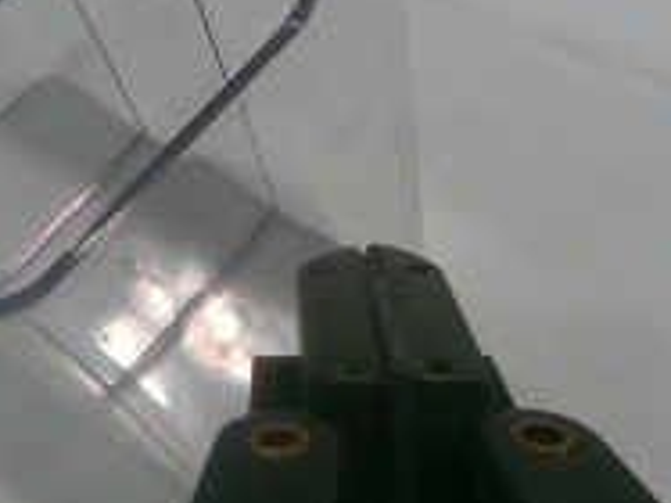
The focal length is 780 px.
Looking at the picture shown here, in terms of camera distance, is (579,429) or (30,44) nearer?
(579,429)

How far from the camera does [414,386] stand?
7.8 centimetres

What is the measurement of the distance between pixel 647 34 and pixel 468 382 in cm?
13.4

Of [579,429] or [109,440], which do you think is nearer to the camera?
[579,429]

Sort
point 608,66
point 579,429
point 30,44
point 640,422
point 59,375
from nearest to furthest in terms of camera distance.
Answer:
1. point 579,429
2. point 640,422
3. point 59,375
4. point 608,66
5. point 30,44

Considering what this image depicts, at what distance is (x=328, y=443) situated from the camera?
7.1 cm

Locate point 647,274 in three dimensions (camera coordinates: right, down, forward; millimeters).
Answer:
(59, 4, 151)

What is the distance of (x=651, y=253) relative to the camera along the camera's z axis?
0.153 meters

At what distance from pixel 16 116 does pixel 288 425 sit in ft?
0.523

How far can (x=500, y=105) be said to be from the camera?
17.8 centimetres

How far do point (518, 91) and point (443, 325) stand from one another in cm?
10.4

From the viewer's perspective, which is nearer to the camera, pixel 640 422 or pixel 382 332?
pixel 382 332

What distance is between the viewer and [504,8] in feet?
0.637

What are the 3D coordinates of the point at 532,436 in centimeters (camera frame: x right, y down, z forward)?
(1.9, 1.8, 7.5)

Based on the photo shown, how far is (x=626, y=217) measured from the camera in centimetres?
15.8

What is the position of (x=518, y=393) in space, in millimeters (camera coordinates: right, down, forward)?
(33, 26, 142)

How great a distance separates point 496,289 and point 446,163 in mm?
33

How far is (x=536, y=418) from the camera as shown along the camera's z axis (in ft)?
0.250

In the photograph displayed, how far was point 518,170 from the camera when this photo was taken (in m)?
0.168

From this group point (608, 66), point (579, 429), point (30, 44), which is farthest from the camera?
point (30, 44)

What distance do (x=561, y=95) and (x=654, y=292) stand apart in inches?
2.04

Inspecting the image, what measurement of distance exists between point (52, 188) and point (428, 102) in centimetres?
9.2

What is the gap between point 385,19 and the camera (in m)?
0.196
